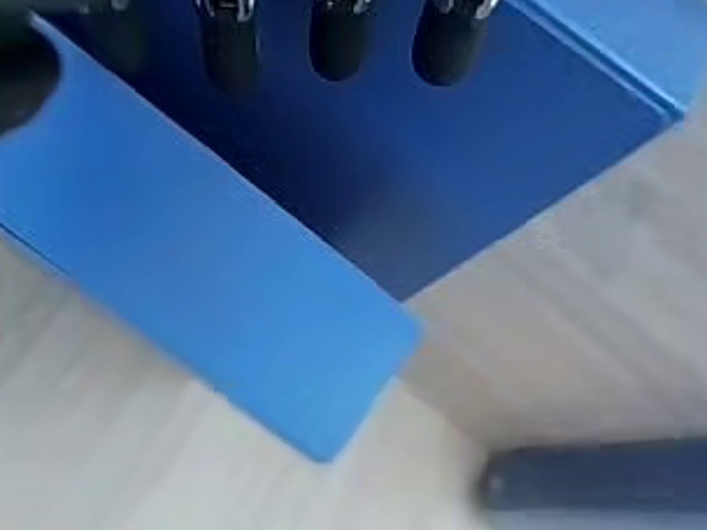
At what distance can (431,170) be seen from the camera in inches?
9.07

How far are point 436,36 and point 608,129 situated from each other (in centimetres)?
6.5

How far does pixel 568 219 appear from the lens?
290mm

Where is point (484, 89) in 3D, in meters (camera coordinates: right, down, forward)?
(0.032, -0.046, 0.198)

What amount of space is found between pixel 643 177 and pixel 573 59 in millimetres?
94

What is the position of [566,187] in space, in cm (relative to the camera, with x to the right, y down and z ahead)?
(5.6, -2.2, 21.6)

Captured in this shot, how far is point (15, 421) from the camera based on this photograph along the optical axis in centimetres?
31.1

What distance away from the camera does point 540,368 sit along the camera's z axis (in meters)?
0.377

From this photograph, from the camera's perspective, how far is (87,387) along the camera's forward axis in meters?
0.330

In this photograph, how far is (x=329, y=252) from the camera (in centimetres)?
21.2

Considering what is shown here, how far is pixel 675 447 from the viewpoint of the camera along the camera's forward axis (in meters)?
0.351

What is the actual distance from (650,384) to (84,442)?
0.251 m

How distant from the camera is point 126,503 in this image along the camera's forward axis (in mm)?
332

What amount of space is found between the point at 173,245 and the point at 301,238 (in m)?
0.037

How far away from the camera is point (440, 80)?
160 mm

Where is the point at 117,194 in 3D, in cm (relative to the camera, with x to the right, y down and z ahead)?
(-6.4, -1.9, 18.9)
